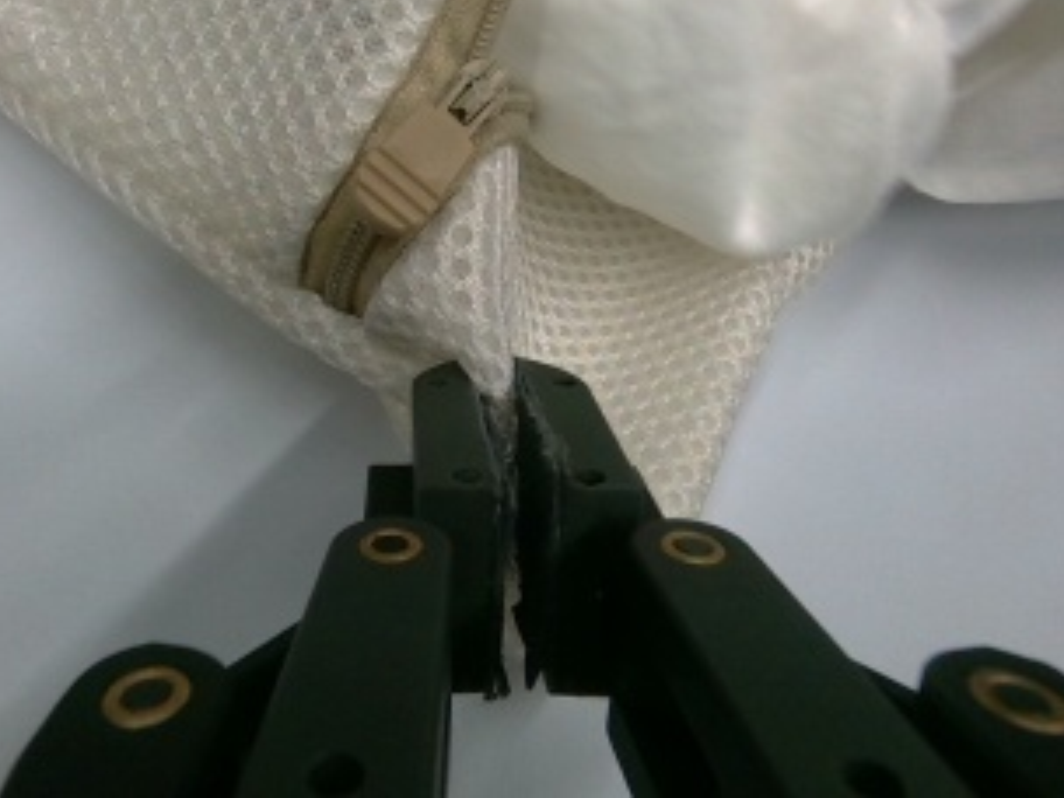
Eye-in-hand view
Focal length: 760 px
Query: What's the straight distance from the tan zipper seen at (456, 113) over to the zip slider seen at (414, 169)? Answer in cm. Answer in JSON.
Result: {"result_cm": 0.9}
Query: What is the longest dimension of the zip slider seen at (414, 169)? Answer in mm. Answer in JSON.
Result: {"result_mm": 24}
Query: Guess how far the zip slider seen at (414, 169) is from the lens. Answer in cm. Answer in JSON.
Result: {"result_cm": 8.7}
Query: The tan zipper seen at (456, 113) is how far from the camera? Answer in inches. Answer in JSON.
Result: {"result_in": 3.5}
